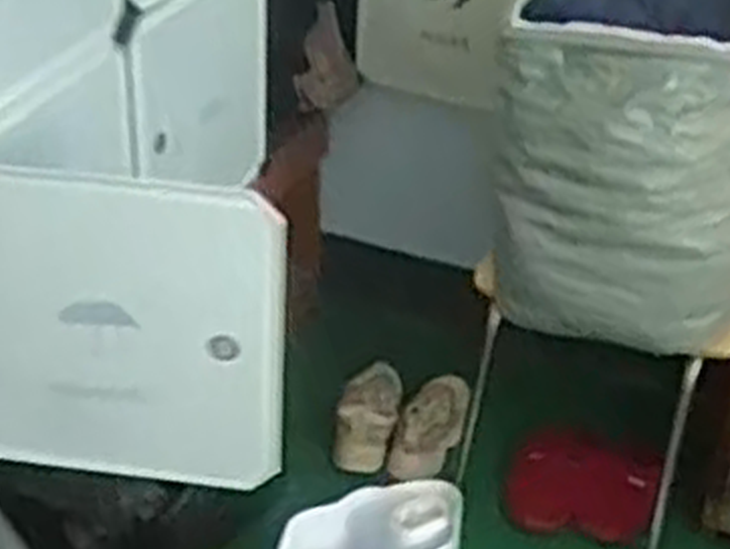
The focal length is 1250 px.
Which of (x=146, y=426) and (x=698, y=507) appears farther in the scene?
(x=698, y=507)

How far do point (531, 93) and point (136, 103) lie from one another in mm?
519

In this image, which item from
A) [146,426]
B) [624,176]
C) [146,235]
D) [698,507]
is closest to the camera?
[146,235]

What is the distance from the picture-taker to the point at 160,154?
1638 millimetres

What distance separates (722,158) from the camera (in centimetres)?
166.3

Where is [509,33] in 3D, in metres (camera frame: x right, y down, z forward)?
(0.187, -0.313, 1.628)

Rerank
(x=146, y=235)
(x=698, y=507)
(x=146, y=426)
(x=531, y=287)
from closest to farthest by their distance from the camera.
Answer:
1. (x=146, y=235)
2. (x=146, y=426)
3. (x=531, y=287)
4. (x=698, y=507)

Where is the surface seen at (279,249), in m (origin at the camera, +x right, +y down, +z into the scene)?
(-0.081, -0.024, 1.182)

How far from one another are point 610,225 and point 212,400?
65.5 cm

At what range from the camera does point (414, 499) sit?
5.415ft

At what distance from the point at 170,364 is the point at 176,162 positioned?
475 millimetres

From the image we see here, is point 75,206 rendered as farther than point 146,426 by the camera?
No

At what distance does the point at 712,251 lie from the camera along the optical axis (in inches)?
66.00

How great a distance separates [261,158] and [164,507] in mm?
544

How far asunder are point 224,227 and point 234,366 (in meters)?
0.17

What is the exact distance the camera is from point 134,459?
1.34 meters

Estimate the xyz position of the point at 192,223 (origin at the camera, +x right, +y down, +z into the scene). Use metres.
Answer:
(-0.160, -0.048, 1.163)

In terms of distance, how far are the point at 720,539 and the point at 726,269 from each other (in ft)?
1.91

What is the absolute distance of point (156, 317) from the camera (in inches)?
49.18

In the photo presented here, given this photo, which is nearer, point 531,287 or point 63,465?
point 63,465

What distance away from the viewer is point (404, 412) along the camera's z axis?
7.296ft

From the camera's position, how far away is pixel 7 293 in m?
1.26

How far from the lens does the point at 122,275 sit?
1.23 meters
